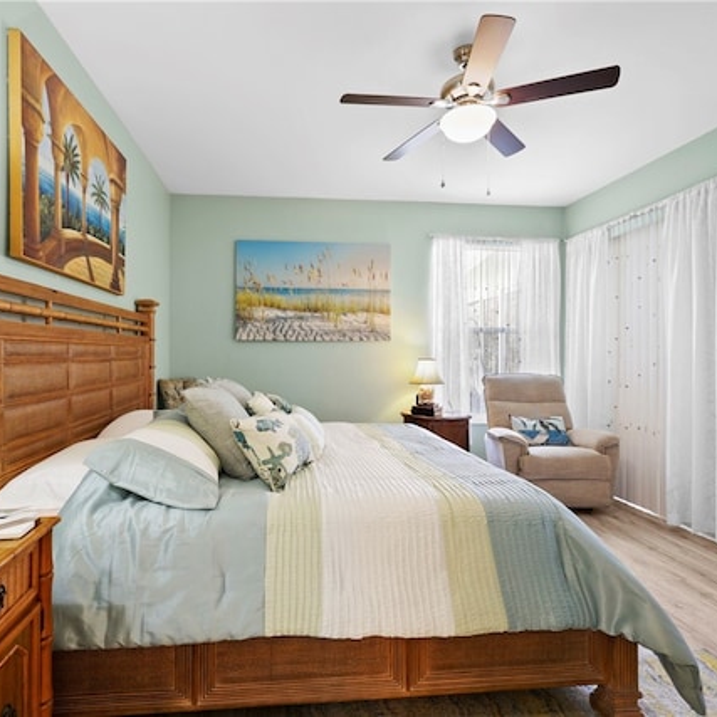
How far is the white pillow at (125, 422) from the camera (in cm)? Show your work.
Opposite edges: (97, 436), (154, 410)
True size: about 30.8 cm
Size in the image = sqrt((154 - 97)^2 + (436 - 410)^2) = 63 px
Focal length: about 460 px
Distance = focal length * true size / size in the image = 460 * 30.8 / 63 = 224.9 cm
